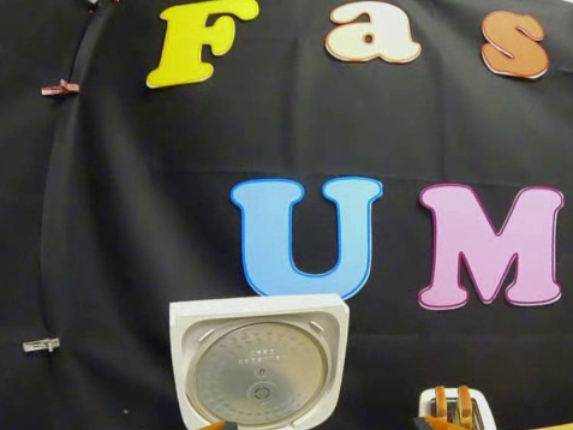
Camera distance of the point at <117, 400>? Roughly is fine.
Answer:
about 83 centimeters
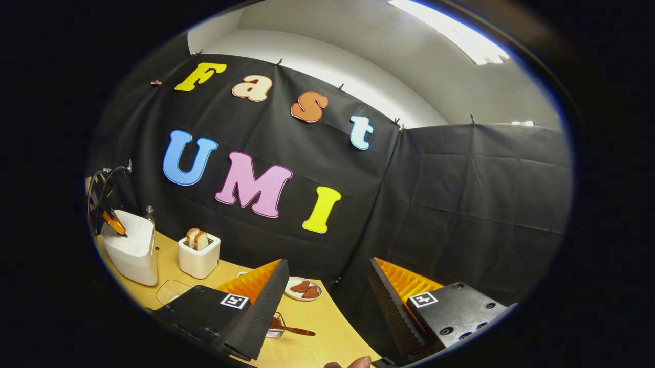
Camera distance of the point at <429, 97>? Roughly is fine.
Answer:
about 169 centimeters
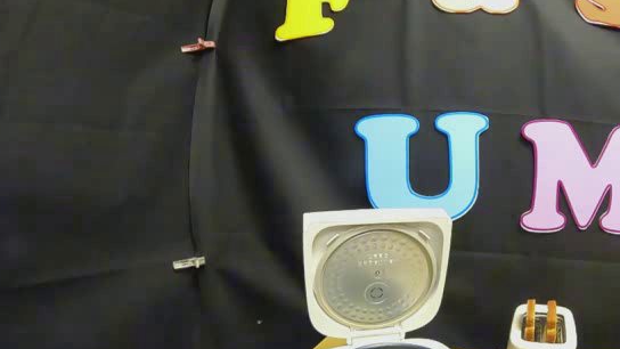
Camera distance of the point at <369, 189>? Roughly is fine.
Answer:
about 92 centimeters
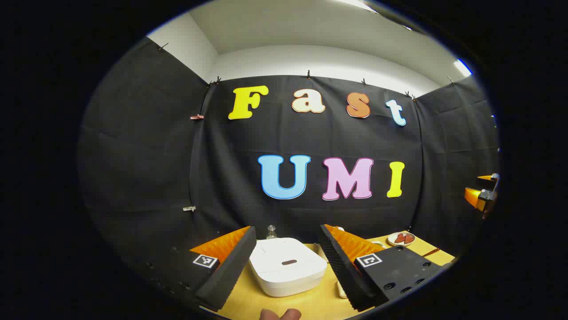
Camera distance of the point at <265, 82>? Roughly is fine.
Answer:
about 95 centimeters
